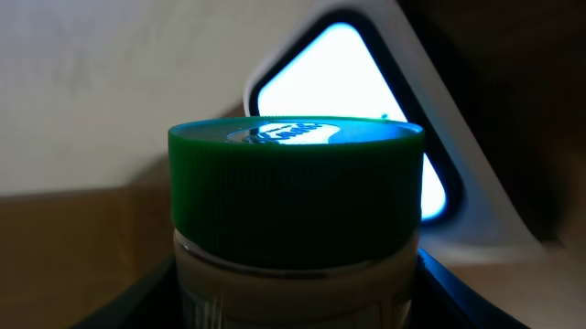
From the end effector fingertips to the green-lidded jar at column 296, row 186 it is 1.8 in.
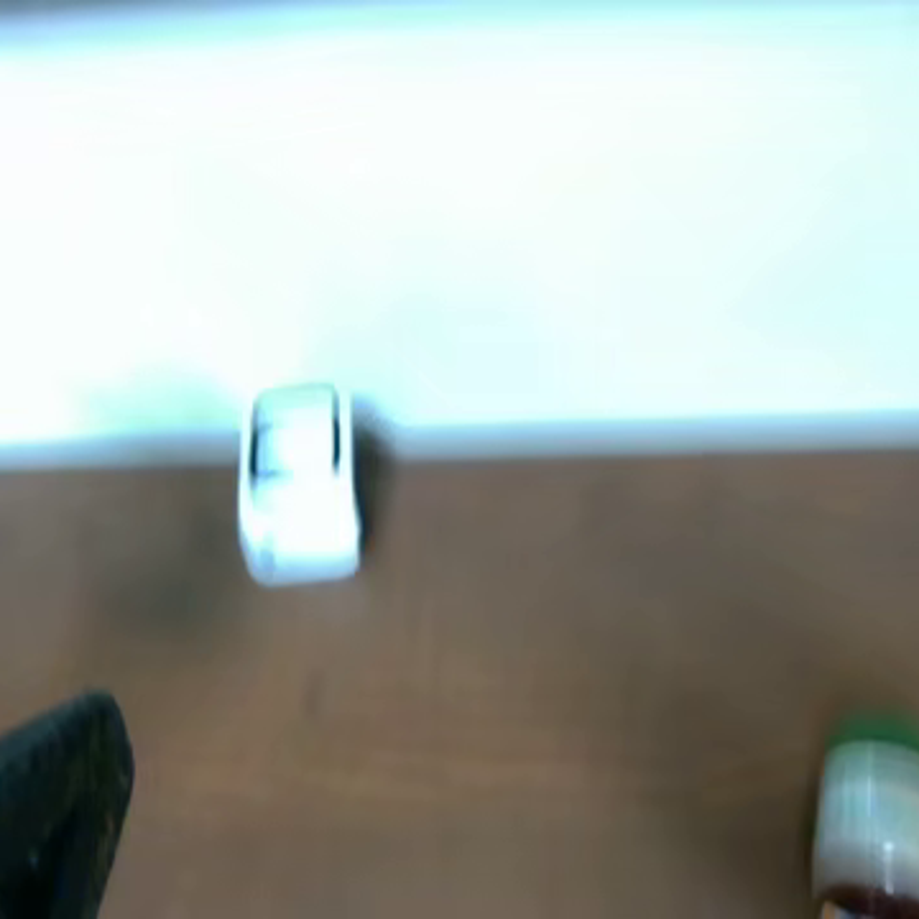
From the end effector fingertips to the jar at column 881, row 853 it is 15.5 in.
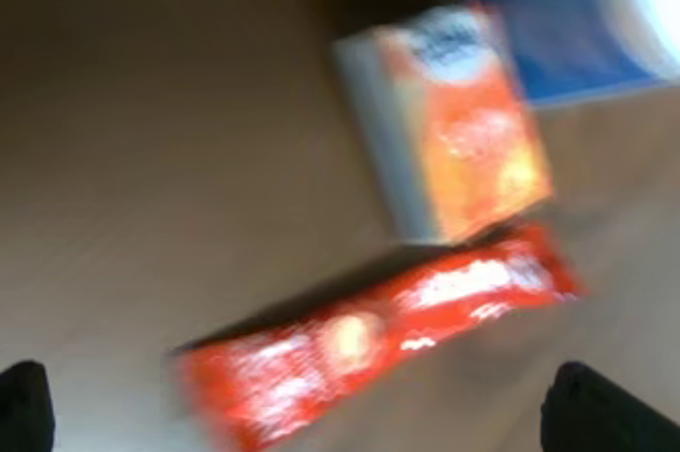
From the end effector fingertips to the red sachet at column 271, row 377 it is 4.0 in.
